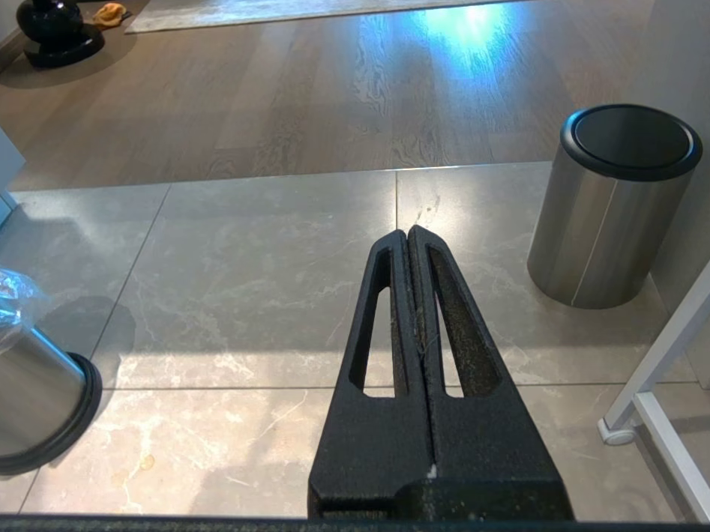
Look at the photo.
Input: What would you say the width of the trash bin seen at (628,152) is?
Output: Around 200 millimetres across.
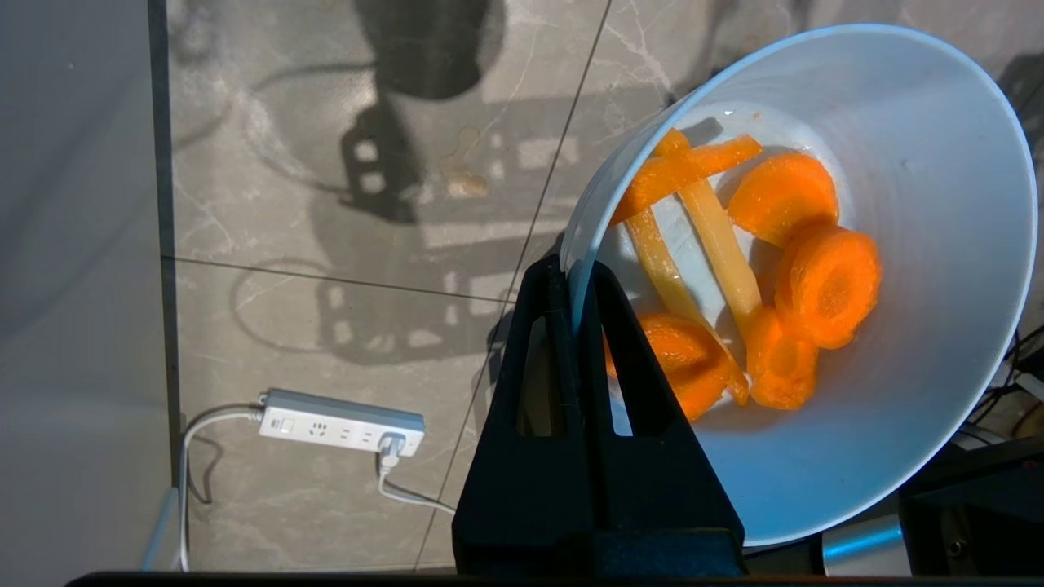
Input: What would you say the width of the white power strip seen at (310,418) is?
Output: Around 61 millimetres across.
